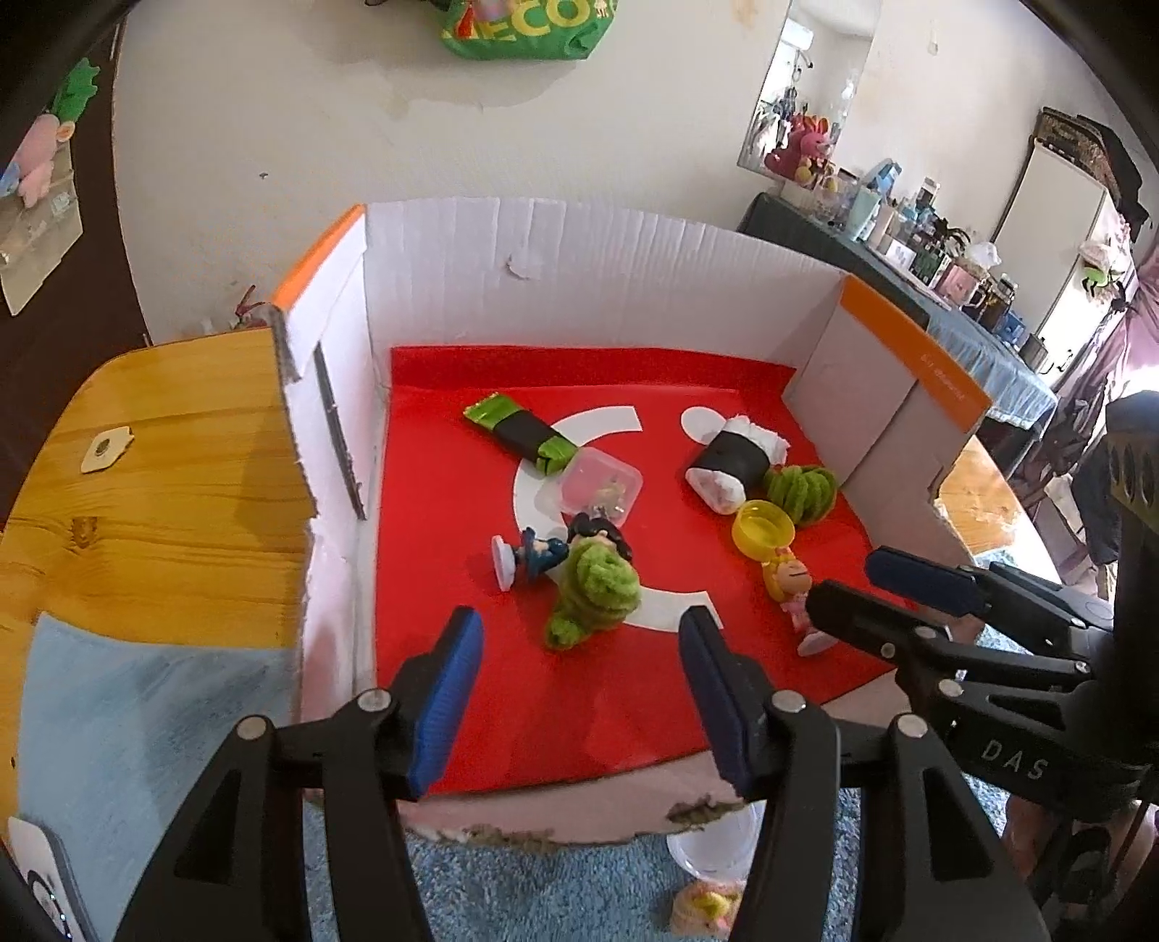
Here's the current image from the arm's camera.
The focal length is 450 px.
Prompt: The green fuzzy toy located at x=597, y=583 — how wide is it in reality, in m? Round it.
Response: I'd say 0.03 m.

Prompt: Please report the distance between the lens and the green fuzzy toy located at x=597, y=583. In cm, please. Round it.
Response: Around 14 cm.

